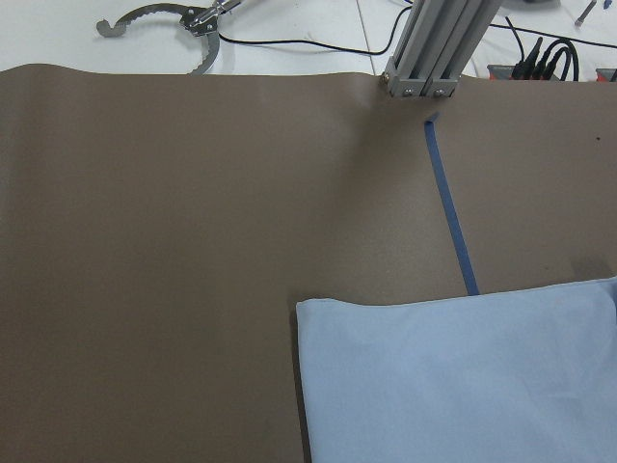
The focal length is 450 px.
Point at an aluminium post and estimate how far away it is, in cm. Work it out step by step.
Location: (434, 47)
Endpoints: (405, 27), (468, 59)
Span in the image = sqrt((468 - 405)^2 + (59 - 27)^2) = 71 px
Actual span ≈ 6.6 cm
Distance from the camera = focal length * actual span / span in the image = 450 * 6.6 / 71 = 41.8 cm
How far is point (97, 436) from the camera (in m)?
0.28
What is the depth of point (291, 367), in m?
0.32
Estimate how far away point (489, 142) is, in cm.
43.9
